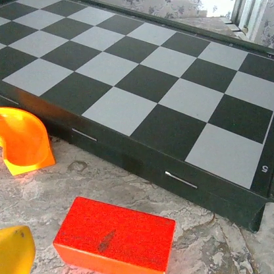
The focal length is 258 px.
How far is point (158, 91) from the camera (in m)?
0.20
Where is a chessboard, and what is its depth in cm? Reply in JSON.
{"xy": [144, 80], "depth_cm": 21.3}
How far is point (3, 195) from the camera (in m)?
0.18
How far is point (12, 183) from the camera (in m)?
0.18
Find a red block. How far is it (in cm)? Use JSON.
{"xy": [115, 238], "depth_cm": 13.4}
